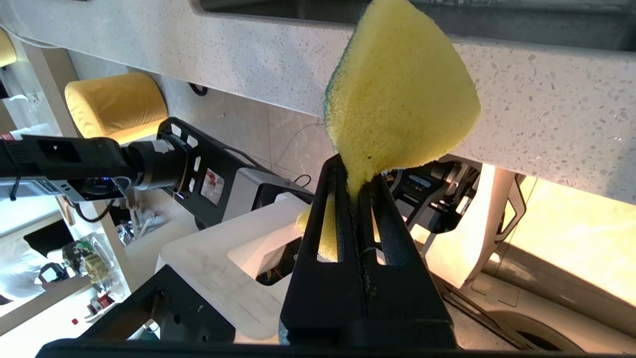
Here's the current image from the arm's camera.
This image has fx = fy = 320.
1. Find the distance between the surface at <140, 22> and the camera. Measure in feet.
1.7 feet
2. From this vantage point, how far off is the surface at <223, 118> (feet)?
6.3 feet
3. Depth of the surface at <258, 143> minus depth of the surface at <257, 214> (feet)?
4.6 feet
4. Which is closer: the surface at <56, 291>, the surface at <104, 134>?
The surface at <104, 134>
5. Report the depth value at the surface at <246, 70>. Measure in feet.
1.4 feet
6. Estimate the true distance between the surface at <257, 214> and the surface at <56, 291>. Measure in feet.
13.2 feet
